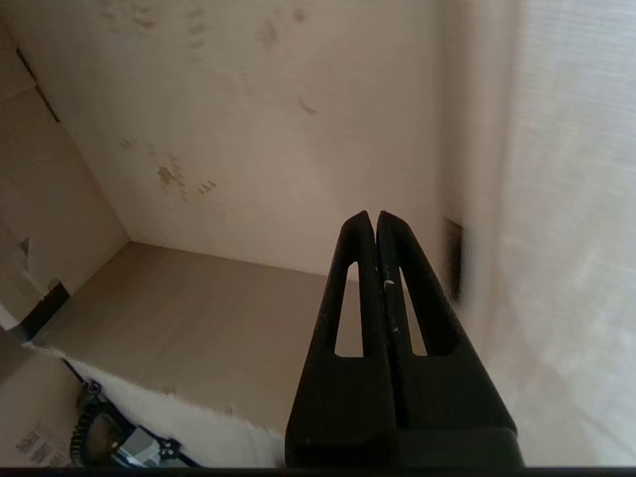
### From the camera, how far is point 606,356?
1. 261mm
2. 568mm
1. 261mm

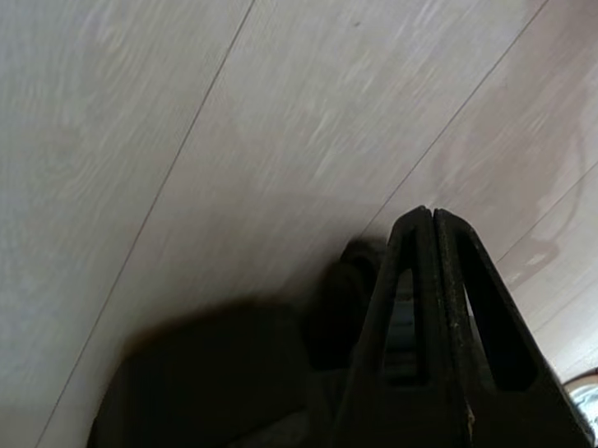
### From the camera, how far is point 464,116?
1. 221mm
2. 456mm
2. 456mm

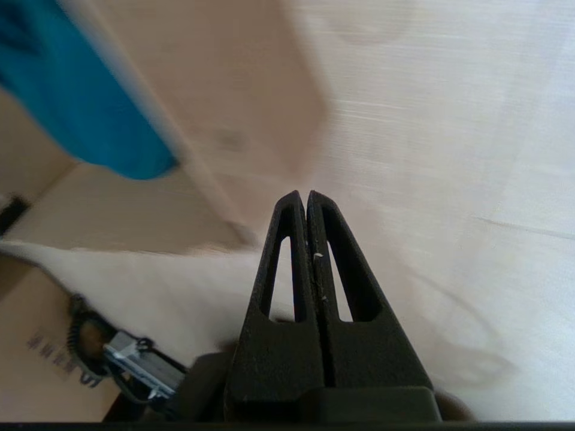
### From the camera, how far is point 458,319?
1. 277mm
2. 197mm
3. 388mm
3. 388mm

